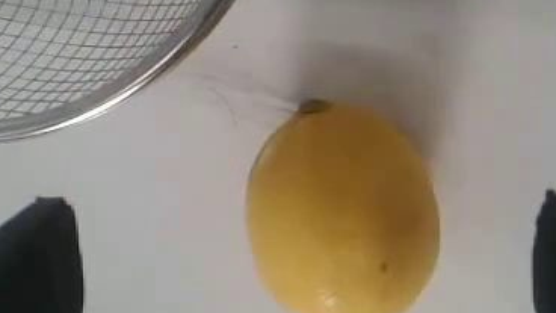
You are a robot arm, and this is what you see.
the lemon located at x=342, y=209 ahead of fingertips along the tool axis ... 7.7 centimetres.
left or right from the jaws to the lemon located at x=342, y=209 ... Right.
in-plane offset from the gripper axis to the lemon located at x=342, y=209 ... Right by 1.0 centimetres; down by 4.1 centimetres.
